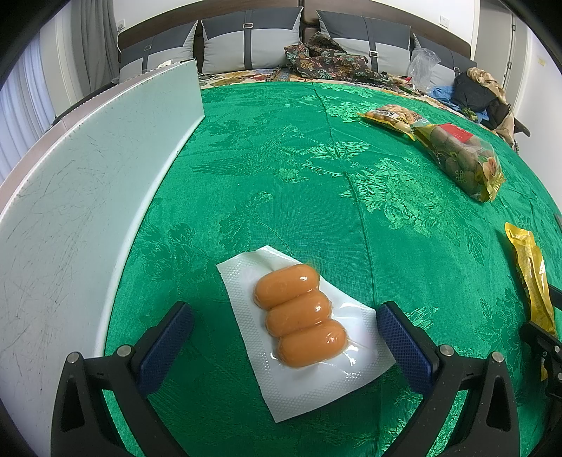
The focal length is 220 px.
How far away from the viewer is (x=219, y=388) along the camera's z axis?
0.281 ft

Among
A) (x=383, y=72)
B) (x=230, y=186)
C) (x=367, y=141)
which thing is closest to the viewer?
(x=230, y=186)

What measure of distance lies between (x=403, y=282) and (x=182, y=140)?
0.261 meters

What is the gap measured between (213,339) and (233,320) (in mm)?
15

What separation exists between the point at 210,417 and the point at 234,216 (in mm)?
129

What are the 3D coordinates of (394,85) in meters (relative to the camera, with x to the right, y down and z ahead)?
(0.510, -0.715, 0.706)

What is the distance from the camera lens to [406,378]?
0.215 ft

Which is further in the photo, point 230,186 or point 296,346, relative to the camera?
point 230,186

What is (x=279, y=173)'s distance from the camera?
0.180 m

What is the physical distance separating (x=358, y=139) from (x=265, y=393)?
0.834 feet

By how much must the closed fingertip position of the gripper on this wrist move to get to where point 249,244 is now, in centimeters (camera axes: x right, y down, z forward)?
(-2.1, -3.3, 0.6)

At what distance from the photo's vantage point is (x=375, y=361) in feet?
0.297

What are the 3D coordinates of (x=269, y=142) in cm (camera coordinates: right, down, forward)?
(-1.5, -10.4, 21.4)

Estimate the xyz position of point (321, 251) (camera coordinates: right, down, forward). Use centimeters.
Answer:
(2.4, 0.7, 13.3)

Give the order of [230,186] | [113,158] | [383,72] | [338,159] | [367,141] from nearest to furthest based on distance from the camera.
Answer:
[113,158] → [230,186] → [338,159] → [367,141] → [383,72]

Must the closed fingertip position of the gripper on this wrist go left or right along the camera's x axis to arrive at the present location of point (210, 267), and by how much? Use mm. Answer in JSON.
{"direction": "left", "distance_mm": 45}

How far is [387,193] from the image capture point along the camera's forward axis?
0.545 ft

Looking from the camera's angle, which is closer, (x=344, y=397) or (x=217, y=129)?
(x=344, y=397)

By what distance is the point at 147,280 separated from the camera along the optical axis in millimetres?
120

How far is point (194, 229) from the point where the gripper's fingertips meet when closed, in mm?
78

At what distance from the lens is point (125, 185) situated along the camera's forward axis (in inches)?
4.99

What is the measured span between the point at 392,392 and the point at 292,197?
14.6 centimetres

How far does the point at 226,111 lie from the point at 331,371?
1.129 ft

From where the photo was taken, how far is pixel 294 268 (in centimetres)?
10.8

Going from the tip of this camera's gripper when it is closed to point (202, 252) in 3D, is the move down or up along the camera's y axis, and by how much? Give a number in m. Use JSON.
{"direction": "up", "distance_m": 0.027}

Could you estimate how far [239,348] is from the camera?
0.099 meters
